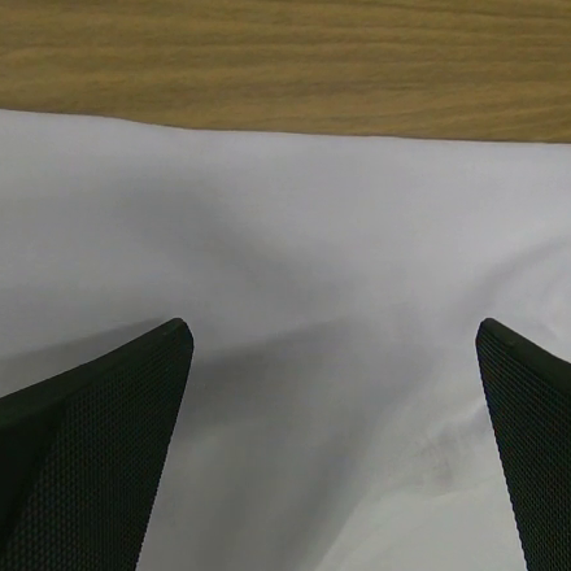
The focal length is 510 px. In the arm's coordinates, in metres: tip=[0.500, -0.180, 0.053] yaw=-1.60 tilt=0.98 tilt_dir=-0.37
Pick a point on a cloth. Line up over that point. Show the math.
Cloth: pixel (332, 269)
Going straight down, the gripper lands at: (290, 321)
Offset right in the picture ≈ 0.016 m
Offset up in the picture ≈ 0.018 m
Picture right, in the arm's axes = (cos(yaw), sin(yaw)) = (cos(-1.60), sin(-1.60)) = (-0.029, -1.000)
Picture up, in the arm's axes = (-sin(yaw), cos(yaw)) = (1.000, -0.029)
Move = offset right × picture right + offset up × picture up = 0.016 × (-0.029, -1.000) + 0.018 × (1.000, -0.029) = (0.018, -0.017) m
New position = tip + move = (0.500, -0.180) + (0.018, -0.017) = (0.518, -0.197) m
Distance to move = √(0.018² + (-0.017)²) = 0.025 m
Lined up before the move (within 0.02 m)? 0.025 ≥ 0.02, so no
